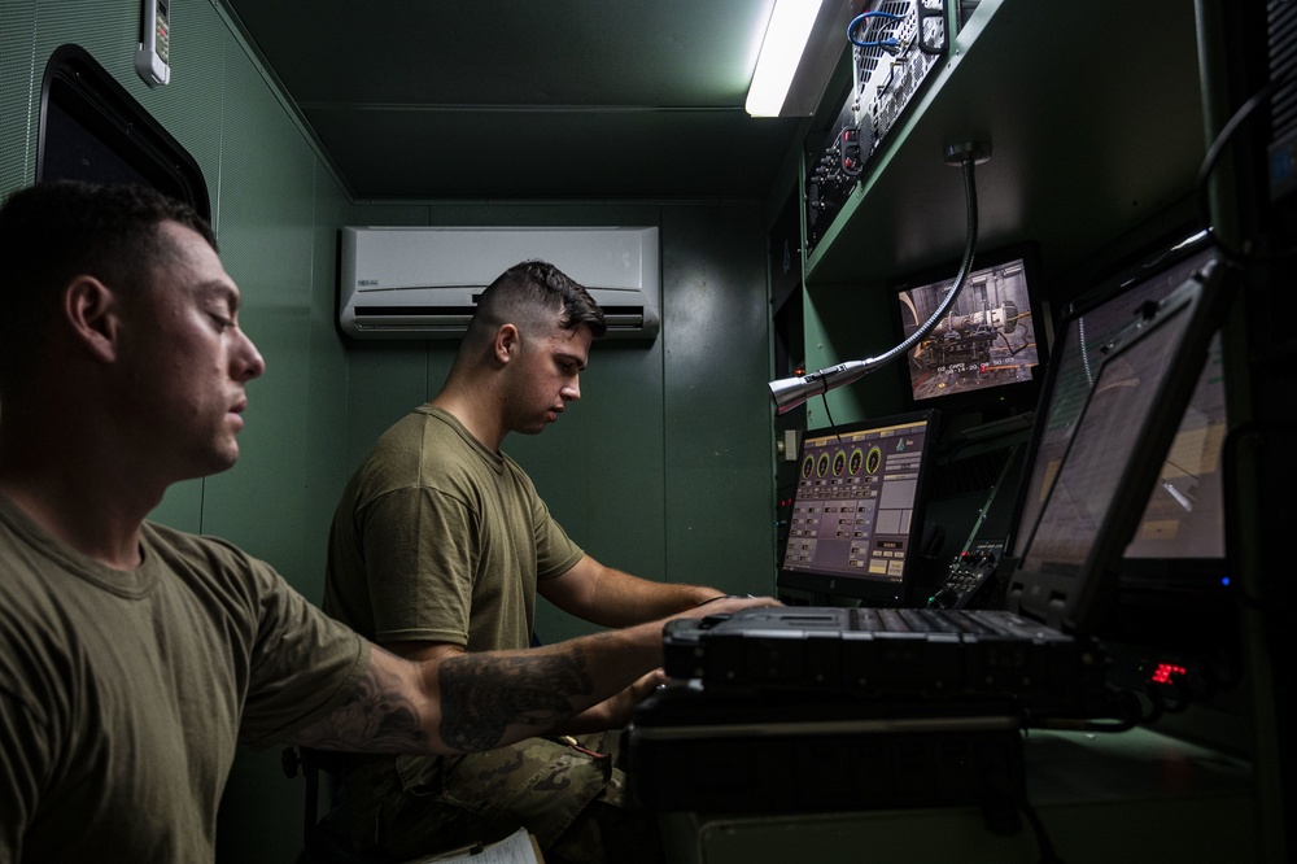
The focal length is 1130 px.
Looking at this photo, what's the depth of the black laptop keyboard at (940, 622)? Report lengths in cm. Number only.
94.5
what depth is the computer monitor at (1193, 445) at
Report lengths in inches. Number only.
40.3
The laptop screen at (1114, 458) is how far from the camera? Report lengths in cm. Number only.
91.9
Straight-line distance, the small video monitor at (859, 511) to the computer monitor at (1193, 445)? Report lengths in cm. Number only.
71.3
